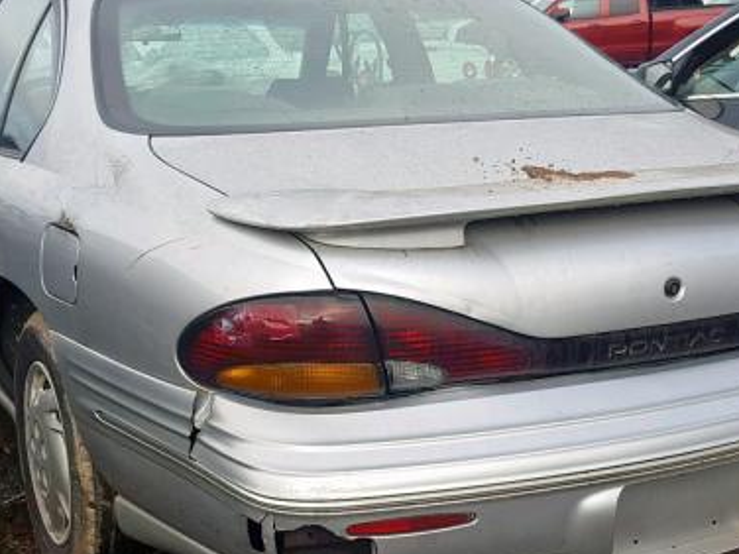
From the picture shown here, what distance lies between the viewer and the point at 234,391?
2.19 m

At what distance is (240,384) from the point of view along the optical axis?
2178 millimetres

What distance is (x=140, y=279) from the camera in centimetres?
237

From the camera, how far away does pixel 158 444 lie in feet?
7.70

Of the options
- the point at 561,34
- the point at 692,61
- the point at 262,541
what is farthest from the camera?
the point at 692,61

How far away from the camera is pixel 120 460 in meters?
2.54

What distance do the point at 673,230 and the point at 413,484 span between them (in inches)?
29.9

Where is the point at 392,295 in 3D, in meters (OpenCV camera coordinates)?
(0.04, 0.03, 2.17)

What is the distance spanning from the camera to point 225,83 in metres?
3.05

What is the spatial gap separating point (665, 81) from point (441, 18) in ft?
6.14

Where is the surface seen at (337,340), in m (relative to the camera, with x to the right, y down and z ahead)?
(-0.06, 0.11, 2.14)

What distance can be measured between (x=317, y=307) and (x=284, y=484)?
314 millimetres

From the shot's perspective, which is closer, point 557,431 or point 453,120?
point 557,431

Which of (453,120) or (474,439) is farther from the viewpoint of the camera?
(453,120)

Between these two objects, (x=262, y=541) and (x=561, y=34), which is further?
(x=561, y=34)

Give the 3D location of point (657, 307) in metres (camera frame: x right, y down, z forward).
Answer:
(0.55, 0.06, 2.35)

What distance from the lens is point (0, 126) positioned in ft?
11.5

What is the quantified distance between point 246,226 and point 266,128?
0.64 meters

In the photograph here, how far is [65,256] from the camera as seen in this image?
270 centimetres

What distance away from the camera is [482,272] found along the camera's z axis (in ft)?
7.31

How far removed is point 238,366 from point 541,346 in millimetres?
559

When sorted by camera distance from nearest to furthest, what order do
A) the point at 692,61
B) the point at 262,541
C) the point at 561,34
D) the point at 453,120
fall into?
the point at 262,541, the point at 453,120, the point at 561,34, the point at 692,61

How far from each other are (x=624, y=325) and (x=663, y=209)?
0.27m
